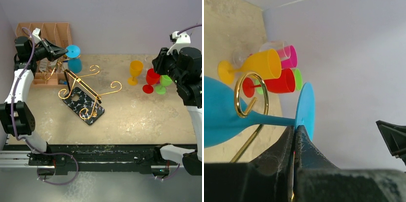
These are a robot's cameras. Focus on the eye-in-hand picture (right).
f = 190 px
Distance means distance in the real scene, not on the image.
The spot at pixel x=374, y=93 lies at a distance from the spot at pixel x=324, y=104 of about 239 mm.
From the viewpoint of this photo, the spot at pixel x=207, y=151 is 483 mm away.
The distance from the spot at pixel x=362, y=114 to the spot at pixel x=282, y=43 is 510 mm.
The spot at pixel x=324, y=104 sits 923 mm from the camera.
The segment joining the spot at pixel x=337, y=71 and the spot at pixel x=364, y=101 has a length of 182 mm.
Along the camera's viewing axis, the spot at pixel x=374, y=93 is 843 mm out.
